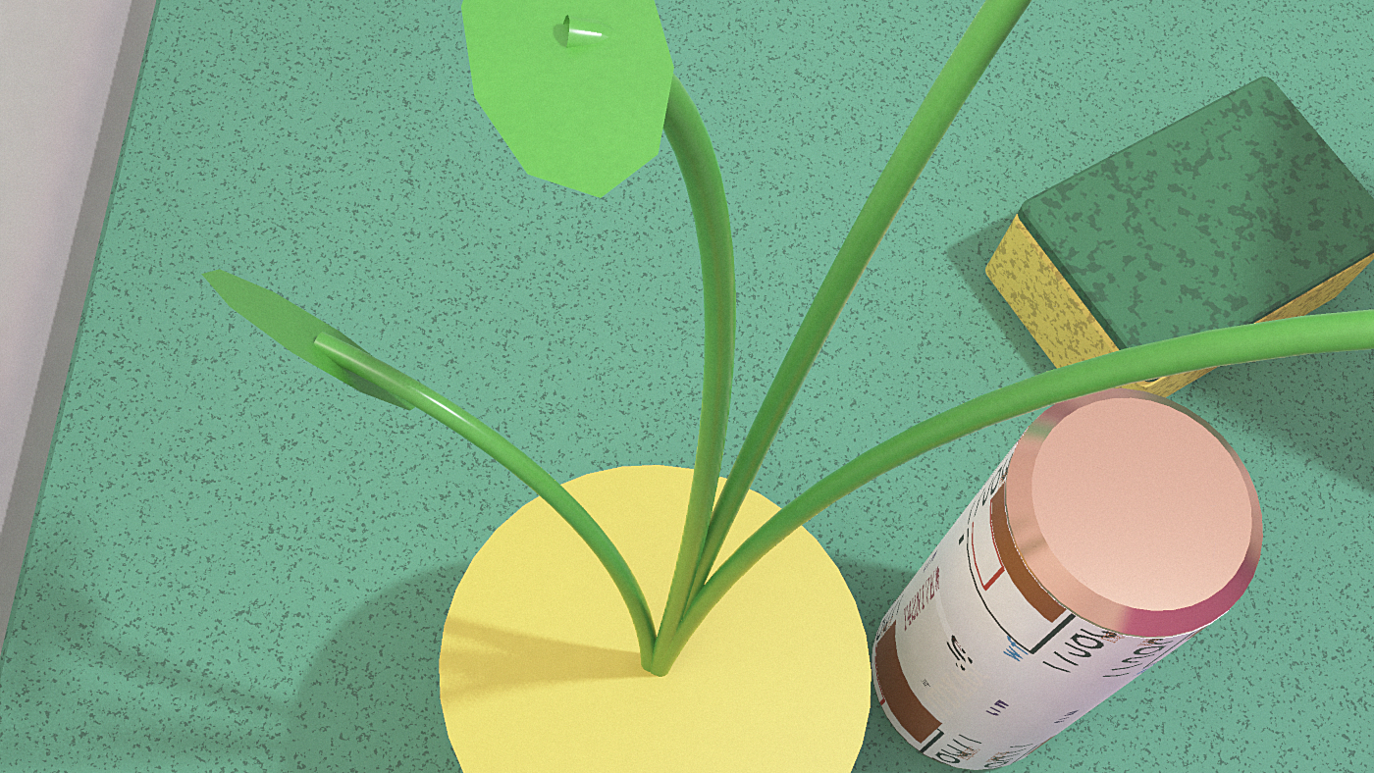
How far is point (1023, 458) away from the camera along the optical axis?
33.8 centimetres

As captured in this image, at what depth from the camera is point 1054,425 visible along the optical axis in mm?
340

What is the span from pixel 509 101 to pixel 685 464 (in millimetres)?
326

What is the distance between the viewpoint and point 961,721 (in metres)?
0.408

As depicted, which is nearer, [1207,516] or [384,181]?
[1207,516]

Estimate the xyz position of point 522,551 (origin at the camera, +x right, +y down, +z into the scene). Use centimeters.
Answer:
(-3.6, 3.6, 36.9)

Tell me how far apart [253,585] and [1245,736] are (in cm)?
26.9

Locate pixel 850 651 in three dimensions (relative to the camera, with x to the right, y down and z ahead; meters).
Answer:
(0.036, 0.058, 0.368)

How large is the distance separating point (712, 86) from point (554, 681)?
0.232m

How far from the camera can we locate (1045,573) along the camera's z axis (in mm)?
329

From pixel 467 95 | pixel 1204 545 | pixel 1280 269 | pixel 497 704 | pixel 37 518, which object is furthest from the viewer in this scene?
pixel 467 95

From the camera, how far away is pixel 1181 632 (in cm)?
32.9

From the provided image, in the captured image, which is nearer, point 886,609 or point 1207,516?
point 1207,516

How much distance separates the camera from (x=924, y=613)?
1.301 ft

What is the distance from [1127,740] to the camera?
1.490 ft

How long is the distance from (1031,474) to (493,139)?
0.234 metres

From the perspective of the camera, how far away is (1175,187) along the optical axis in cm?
48.1
